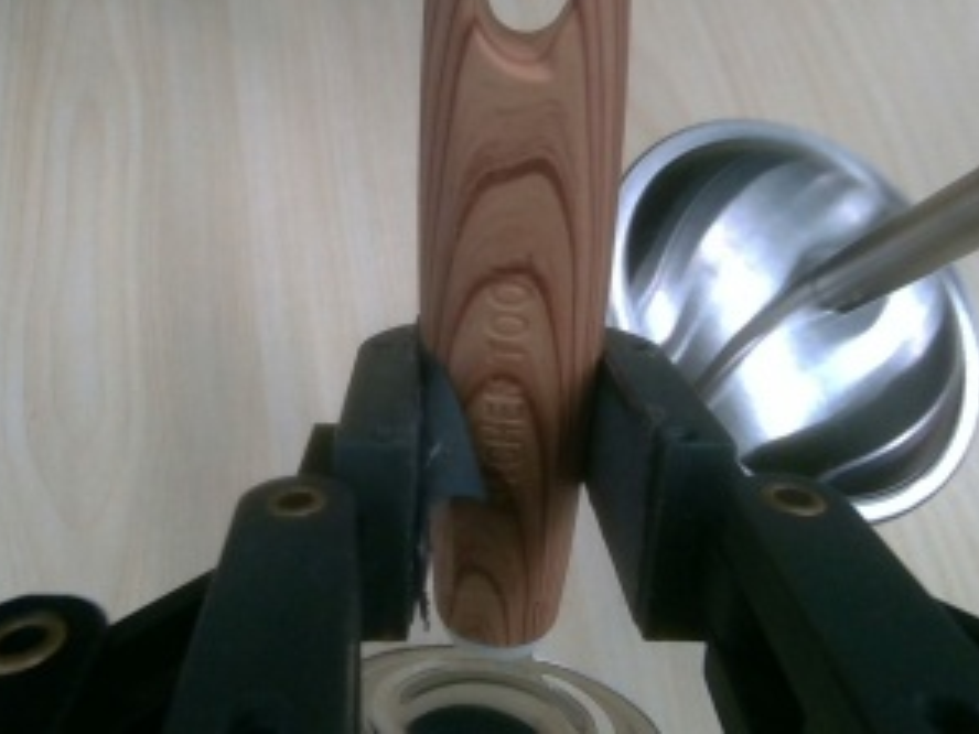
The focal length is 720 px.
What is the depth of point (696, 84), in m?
0.264
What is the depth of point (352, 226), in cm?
22.1
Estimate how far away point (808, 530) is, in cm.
6.5
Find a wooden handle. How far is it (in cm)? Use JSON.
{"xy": [524, 239], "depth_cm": 8.0}
